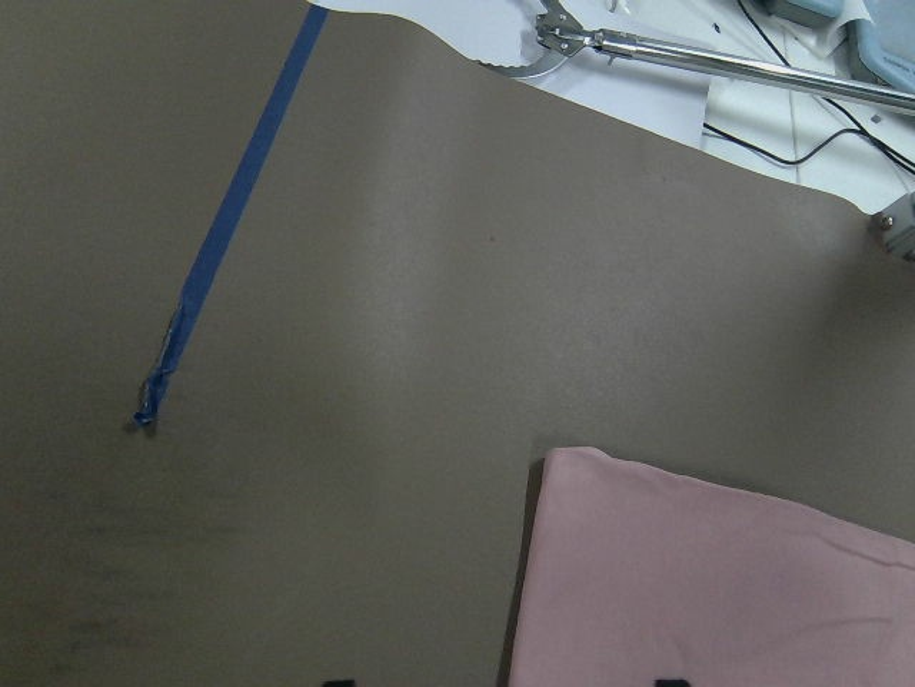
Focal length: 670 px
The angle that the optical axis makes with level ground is 60 degrees.
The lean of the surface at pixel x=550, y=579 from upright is 89 degrees.
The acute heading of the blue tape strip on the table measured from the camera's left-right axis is 79 degrees.
